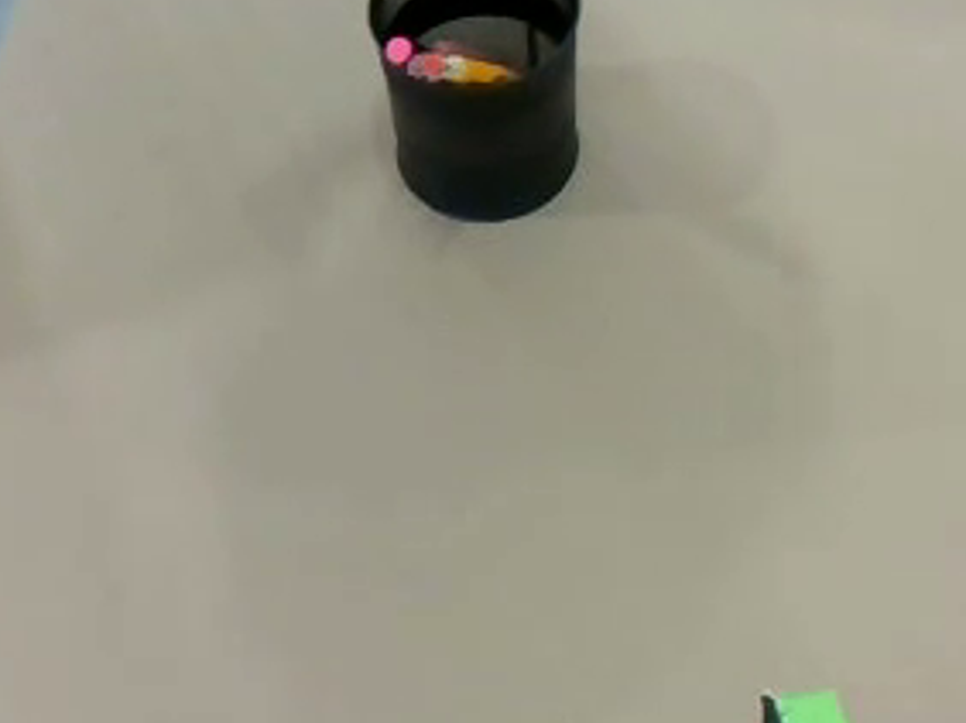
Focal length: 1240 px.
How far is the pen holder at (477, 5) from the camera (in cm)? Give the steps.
True size ≈ 7.3 cm
Opposite edges: (385, 75), (573, 75)
Size in pixels = 573 − 385 = 188 px
Distance = focal length × true size ÷ size in pixels = 1240 × 7.3 ÷ 188 = 48.1 cm
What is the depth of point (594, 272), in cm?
52.6
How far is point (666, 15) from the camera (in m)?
0.57
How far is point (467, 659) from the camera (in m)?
0.47
